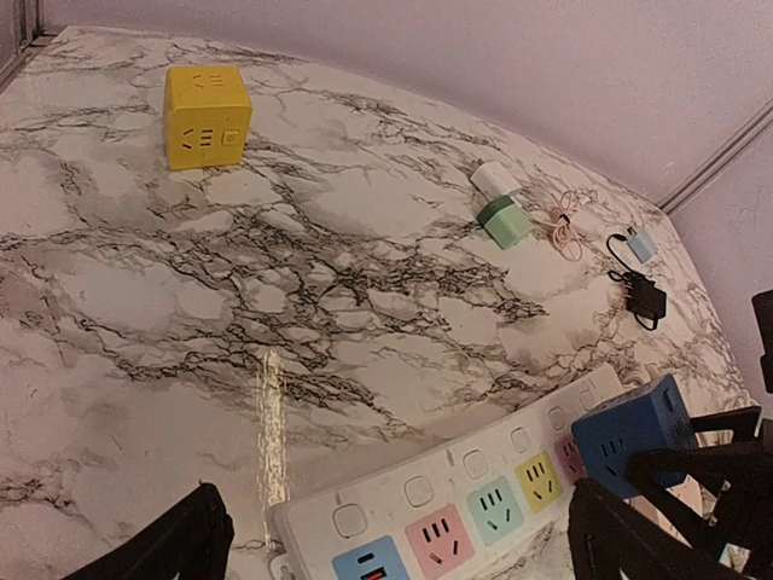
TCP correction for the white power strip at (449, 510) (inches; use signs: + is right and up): [+1.1, -4.0]
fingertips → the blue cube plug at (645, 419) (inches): 6.8
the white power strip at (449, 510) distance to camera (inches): 7.9
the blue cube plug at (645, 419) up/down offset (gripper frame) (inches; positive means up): -2.2
